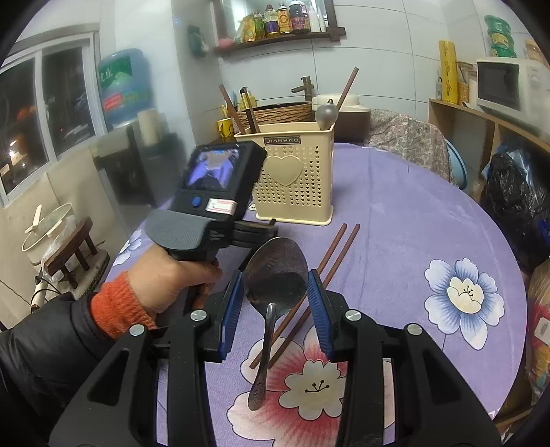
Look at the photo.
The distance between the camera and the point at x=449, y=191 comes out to 36.1 cm.
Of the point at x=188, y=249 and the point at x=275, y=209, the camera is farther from the point at x=275, y=209.
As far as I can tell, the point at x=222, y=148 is 20.0 cm from the camera.
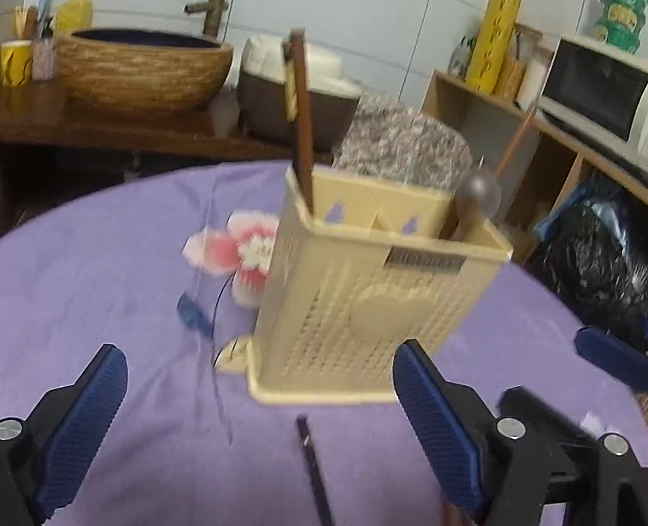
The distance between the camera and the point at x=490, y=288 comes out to 51.2 cm.
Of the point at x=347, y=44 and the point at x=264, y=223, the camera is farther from the point at x=347, y=44.
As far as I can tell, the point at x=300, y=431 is 27.1 cm from the camera.
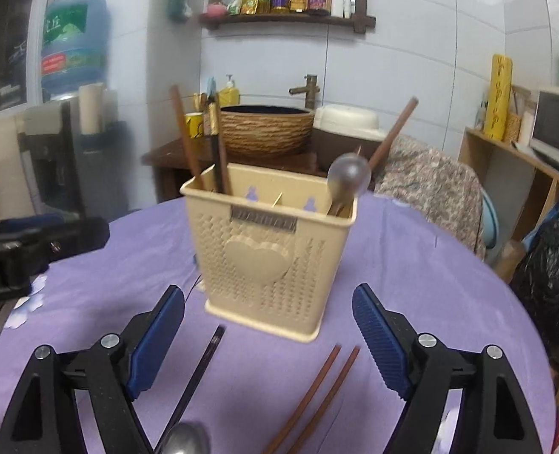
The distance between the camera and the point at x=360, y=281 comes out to 34.4 cm.
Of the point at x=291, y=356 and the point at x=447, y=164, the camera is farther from the point at x=447, y=164.
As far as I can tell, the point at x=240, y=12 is 81.7 cm from the camera.
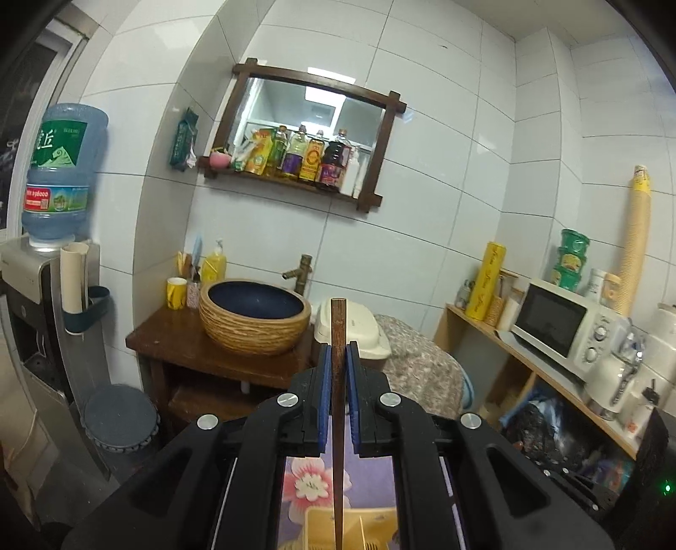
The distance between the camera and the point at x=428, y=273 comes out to 120.2 cm.
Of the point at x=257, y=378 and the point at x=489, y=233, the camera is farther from the point at x=489, y=233.
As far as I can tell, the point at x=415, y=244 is 115.1 cm from the camera.
